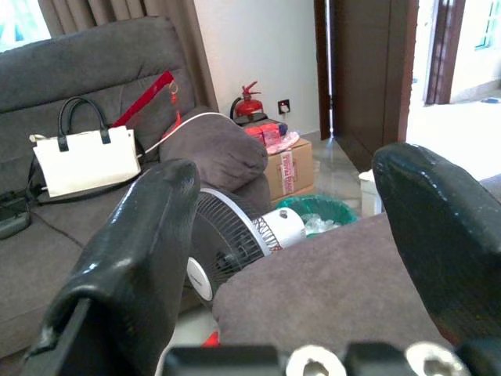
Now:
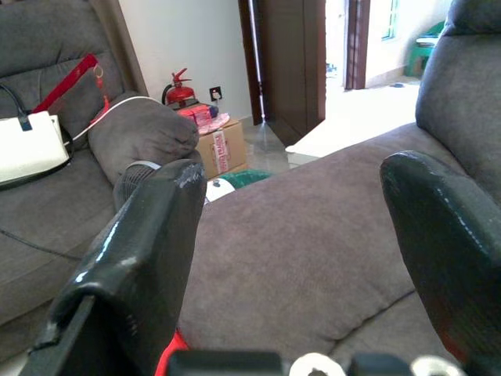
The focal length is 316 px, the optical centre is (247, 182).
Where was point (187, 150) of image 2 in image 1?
[254, 175]
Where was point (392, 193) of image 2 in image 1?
on the gripper
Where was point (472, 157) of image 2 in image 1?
out of view
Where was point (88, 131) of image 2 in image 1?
[159, 145]
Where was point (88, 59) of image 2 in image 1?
[165, 76]
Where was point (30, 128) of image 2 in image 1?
[109, 141]
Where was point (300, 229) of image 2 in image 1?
[387, 302]
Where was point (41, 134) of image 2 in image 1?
[118, 147]
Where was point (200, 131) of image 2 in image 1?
[268, 152]
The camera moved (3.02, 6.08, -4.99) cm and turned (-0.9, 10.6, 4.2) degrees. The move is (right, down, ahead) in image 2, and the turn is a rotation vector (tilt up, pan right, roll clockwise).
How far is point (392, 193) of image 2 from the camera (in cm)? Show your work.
In image 1: it moves with the camera, so can't triangulate
Depth ≈ 9.3 cm
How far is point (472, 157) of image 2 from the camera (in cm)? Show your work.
In image 1: out of view, so can't triangulate
Depth ≈ 57.4 cm
